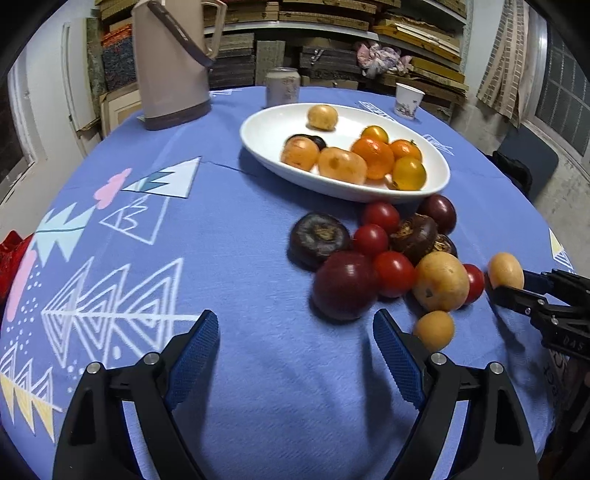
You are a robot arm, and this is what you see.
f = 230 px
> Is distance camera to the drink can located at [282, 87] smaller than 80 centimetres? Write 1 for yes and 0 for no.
1
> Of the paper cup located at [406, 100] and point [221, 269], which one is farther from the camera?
That would be the paper cup located at [406, 100].
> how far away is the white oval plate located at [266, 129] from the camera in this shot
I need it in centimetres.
About 26.9 centimetres from the camera.
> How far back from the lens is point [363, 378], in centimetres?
Roughly 11.2 centimetres.
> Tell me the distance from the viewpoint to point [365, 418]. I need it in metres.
The depth is 0.095 metres.
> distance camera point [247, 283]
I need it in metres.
Around 0.148 metres.
